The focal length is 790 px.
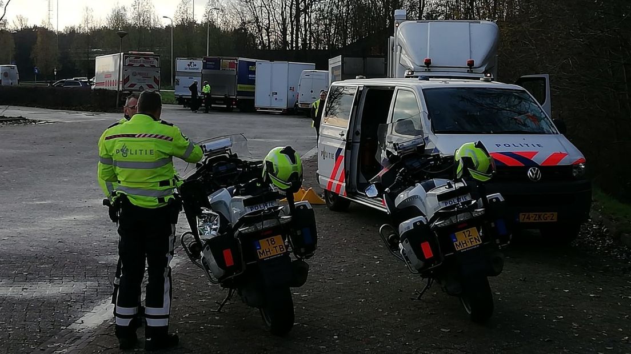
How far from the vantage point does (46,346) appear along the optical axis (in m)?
5.71

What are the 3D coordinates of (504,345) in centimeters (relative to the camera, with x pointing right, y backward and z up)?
(136, -568, -122)

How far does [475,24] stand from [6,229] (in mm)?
9346

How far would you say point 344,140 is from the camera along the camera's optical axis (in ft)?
35.6

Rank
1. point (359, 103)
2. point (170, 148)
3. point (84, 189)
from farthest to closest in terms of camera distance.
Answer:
point (84, 189), point (359, 103), point (170, 148)

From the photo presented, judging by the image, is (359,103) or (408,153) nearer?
(408,153)

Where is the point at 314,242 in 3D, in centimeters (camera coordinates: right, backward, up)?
(-1, -596, -49)

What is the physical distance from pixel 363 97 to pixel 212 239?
18.5ft

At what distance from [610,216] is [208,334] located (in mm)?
6843

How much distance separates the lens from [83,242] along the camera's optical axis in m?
9.37

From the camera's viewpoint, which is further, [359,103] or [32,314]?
[359,103]

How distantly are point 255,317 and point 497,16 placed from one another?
23.1 metres

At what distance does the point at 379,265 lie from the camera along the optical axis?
27.2 feet

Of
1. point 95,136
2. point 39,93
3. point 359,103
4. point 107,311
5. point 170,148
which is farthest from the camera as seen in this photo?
point 39,93

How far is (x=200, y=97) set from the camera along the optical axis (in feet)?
155

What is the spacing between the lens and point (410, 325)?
243 inches

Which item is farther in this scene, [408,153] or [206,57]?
[206,57]

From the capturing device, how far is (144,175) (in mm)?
5547

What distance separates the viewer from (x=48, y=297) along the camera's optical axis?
6996 mm

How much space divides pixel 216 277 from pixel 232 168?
945mm

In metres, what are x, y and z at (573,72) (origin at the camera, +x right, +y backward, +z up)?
(4.52, -13.83, 1.84)

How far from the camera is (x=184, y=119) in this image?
35.9 meters

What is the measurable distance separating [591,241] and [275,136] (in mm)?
17664
